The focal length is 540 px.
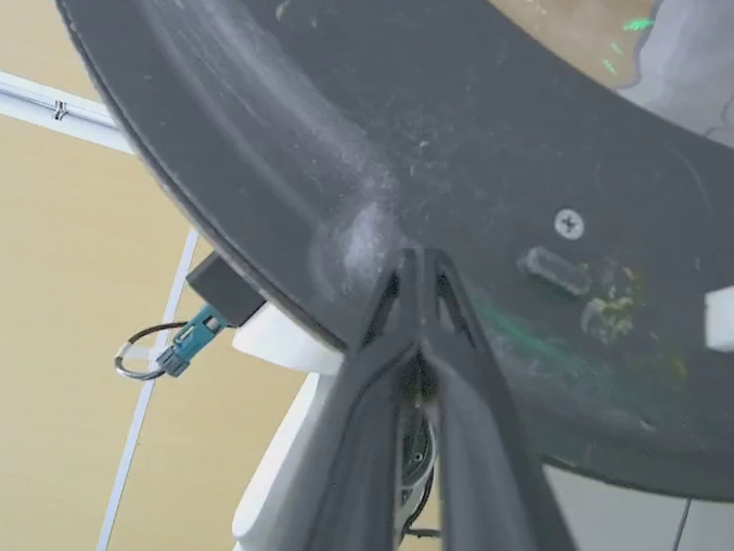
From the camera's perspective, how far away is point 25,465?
903 mm

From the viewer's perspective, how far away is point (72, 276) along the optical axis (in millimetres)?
817

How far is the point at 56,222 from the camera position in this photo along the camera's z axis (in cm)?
79.1

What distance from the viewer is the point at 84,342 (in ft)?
2.778

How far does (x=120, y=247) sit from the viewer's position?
0.805m

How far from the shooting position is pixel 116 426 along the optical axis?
88.9 centimetres

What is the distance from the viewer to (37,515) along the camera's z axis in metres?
0.932

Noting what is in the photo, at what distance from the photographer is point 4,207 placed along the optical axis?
0.781 metres

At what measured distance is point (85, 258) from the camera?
0.810m
